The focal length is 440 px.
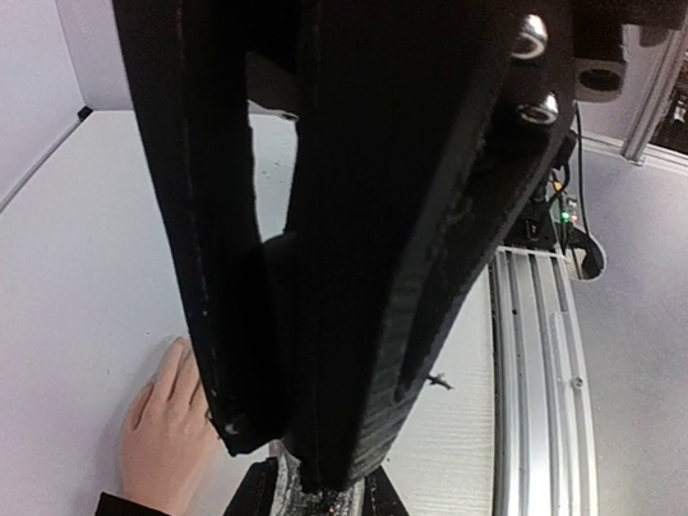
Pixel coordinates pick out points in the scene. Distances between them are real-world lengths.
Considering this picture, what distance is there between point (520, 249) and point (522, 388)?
18.1 cm

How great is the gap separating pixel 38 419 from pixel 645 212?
0.830m

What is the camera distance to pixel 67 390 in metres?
0.358

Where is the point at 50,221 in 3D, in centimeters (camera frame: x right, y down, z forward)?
(-41.3, -5.1, 51.5)

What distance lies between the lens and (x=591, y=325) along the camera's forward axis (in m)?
0.425

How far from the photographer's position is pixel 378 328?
0.146 ft

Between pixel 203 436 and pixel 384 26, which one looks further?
pixel 203 436

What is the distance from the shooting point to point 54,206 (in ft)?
1.765

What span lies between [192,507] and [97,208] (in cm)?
42.1

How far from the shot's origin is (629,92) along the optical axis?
1.937 feet

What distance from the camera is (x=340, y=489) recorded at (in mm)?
61

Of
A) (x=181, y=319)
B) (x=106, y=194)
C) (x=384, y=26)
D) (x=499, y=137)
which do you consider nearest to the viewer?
(x=384, y=26)

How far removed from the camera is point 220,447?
13.27 inches

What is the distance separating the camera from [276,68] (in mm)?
60

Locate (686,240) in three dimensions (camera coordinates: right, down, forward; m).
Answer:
(0.527, -0.026, 0.528)

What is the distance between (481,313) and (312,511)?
1.323 ft

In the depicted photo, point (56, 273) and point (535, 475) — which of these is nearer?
point (535, 475)

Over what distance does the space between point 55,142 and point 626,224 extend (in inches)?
38.42

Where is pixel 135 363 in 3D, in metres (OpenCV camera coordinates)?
(-0.204, 0.104, 0.386)

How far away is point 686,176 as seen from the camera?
25.33 inches

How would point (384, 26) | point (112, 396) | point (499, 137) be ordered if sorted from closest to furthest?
point (384, 26) → point (499, 137) → point (112, 396)

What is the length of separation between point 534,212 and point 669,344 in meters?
0.240

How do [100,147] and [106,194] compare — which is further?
[100,147]
